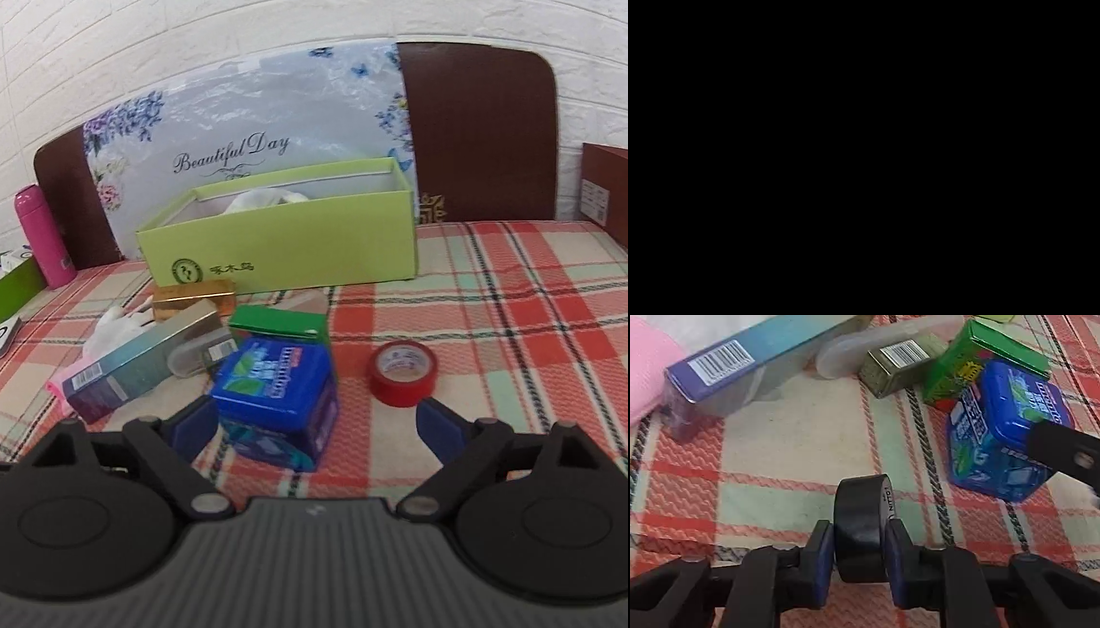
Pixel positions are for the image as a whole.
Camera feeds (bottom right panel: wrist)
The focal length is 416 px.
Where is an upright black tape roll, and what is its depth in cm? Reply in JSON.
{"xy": [862, 525], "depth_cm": 13.8}
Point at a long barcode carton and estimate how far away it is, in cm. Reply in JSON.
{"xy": [770, 346], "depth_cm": 19.5}
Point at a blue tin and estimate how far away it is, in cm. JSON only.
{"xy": [1004, 430], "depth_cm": 19.3}
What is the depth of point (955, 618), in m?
0.071
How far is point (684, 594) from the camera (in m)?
0.077
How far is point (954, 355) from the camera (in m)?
0.236
